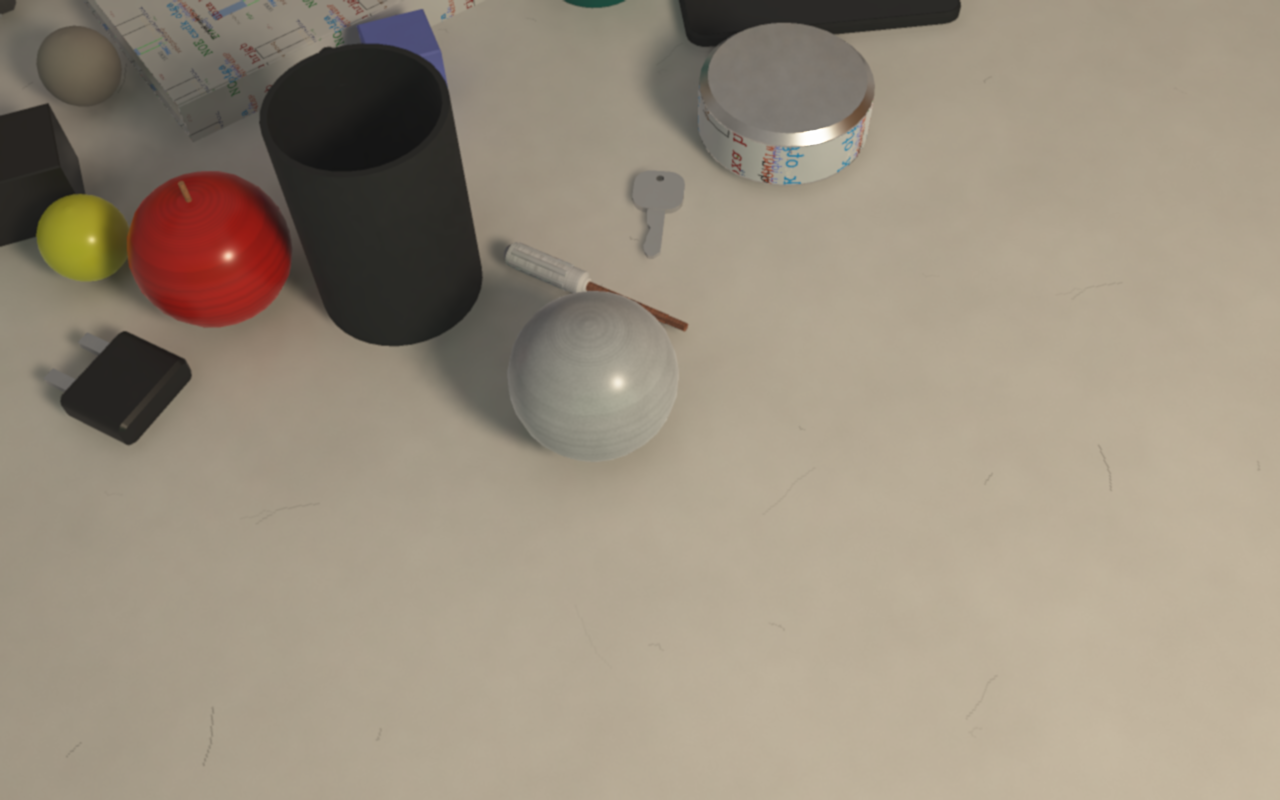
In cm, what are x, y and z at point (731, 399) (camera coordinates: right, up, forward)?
(4.0, 0.0, 55.2)

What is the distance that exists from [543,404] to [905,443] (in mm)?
158

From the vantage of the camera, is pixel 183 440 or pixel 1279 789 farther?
pixel 183 440

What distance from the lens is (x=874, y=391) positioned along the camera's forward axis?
1.815ft

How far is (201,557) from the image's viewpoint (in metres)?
0.514

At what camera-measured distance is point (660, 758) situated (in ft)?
1.527

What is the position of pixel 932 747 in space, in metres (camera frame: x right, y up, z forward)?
(0.107, -0.128, 0.466)

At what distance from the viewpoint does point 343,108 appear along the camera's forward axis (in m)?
0.543

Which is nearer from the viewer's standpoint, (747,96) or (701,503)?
(701,503)

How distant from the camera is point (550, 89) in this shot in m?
0.661

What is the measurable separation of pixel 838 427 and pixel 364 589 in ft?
0.683

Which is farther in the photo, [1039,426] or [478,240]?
[478,240]

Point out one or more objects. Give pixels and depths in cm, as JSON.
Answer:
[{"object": "charger", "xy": [122, 385], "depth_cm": 54.3}, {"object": "screwdriver", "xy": [567, 276], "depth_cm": 57.7}]

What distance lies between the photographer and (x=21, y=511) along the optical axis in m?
0.527

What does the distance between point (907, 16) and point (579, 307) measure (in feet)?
0.975

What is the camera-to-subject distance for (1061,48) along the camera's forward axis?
0.672 metres

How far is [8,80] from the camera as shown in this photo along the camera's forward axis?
67.1 centimetres

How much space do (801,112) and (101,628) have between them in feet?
1.243
